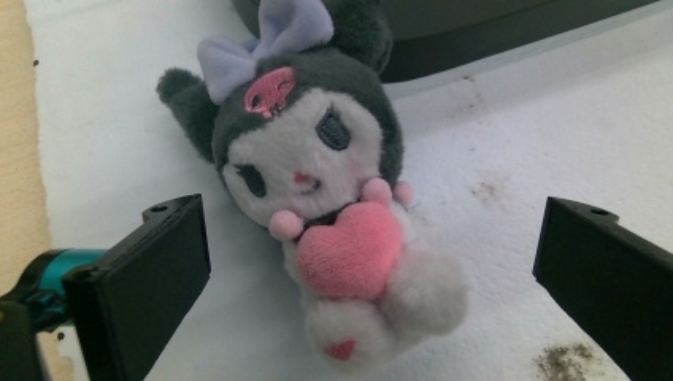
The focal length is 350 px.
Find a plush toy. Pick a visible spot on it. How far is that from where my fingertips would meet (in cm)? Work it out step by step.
Where the fingertips would meet: pixel (365, 212), depth: about 11.4 cm
Plush toy: pixel (286, 116), depth: about 9.8 cm
Forward = object depth - fingertip depth = 9.8 - 11.4 = -1.6 cm
Right of the fingertips: about -2.4 cm
Down from the fingertips: about -2.8 cm
Distance = sqrt(forward^2 + right^2 + down^2) = sqrt((-1.6)^2 + (-2.4)^2 + (-2.8)^2) = 4.0 cm
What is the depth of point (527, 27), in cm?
15.2
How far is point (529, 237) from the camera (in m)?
0.144
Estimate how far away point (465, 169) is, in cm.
15.2
